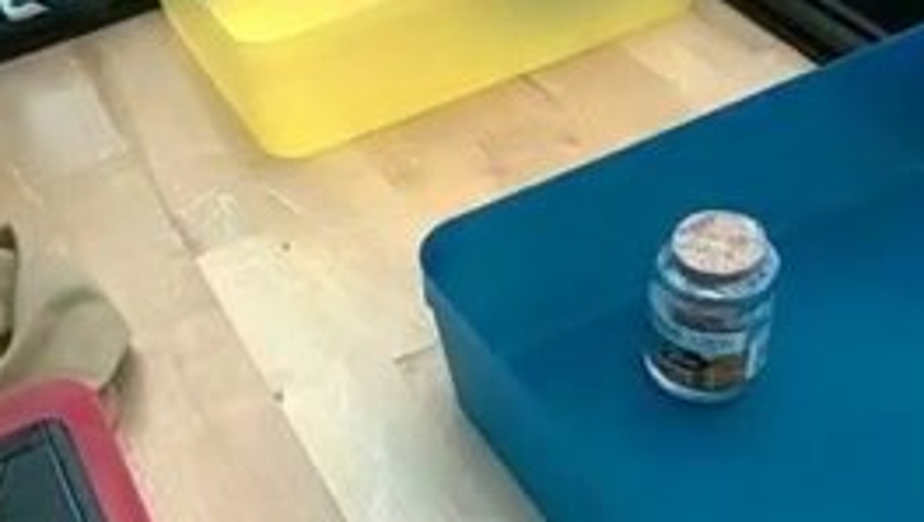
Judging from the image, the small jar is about 6.6 centimetres long.
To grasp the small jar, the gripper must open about 3.9 centimetres.
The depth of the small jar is 36.6 centimetres.
